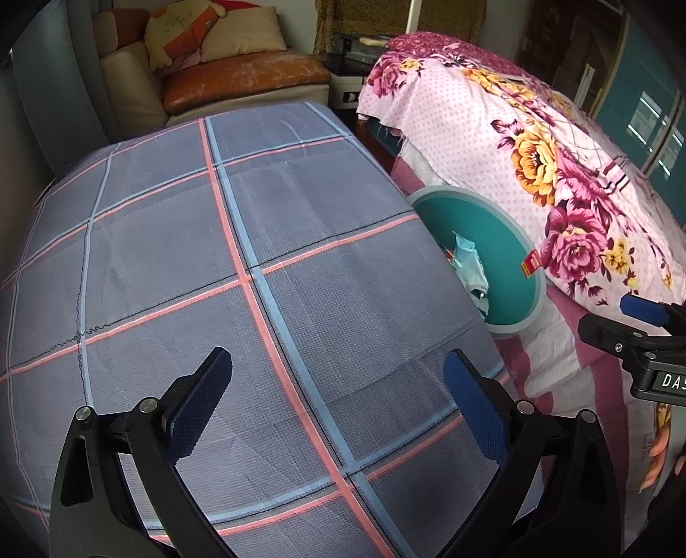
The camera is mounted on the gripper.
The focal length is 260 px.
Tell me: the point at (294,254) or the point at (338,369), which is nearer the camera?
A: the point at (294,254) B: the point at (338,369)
B: the point at (338,369)
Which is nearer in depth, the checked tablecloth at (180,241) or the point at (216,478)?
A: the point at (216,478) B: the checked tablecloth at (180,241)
A: the point at (216,478)
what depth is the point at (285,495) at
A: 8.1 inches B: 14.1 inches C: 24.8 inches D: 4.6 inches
D: 4.6 inches
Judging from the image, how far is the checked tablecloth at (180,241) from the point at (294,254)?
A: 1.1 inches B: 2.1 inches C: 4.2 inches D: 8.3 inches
C: 4.2 inches
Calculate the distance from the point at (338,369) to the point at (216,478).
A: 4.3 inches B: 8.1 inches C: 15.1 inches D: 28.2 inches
A: 4.3 inches
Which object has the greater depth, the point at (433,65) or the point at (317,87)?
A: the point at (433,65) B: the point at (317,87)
B: the point at (317,87)
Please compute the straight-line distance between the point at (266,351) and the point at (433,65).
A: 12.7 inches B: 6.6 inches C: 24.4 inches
C: 24.4 inches
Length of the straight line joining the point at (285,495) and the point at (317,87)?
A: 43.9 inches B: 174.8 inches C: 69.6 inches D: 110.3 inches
A: 43.9 inches
